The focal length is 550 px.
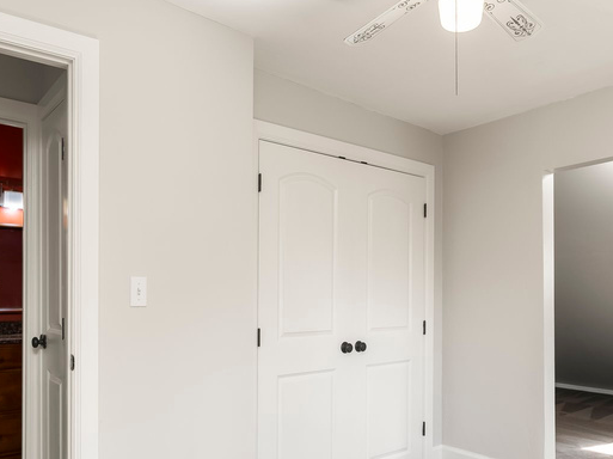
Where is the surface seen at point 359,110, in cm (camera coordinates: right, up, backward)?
(35, 73, -354)

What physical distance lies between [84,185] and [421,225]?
2285mm

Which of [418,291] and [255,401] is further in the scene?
[418,291]

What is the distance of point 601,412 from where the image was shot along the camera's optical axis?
550 centimetres

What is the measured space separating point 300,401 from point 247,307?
86 centimetres

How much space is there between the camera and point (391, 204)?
364 centimetres

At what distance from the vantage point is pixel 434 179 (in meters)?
3.91

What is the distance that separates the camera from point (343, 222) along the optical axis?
3.38 m

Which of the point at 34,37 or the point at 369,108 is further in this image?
the point at 369,108

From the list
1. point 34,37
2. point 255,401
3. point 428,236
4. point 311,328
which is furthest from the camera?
point 428,236

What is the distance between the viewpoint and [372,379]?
342 cm

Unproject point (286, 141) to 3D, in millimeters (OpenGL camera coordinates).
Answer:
(-91, 474, -3182)

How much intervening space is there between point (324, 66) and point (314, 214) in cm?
81

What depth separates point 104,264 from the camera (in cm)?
222

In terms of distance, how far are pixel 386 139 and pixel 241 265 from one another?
62.1 inches

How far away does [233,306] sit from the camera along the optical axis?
8.28 feet

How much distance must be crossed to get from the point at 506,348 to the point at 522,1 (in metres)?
2.08

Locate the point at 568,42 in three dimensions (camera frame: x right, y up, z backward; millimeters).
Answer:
(1230, 863, -2527)

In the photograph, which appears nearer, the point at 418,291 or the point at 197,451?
the point at 197,451

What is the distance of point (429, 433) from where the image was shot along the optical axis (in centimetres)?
367

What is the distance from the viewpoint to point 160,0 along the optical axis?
2.47 meters

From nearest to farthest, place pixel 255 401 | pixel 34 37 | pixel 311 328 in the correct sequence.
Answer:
pixel 34 37
pixel 255 401
pixel 311 328

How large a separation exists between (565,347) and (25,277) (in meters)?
5.77
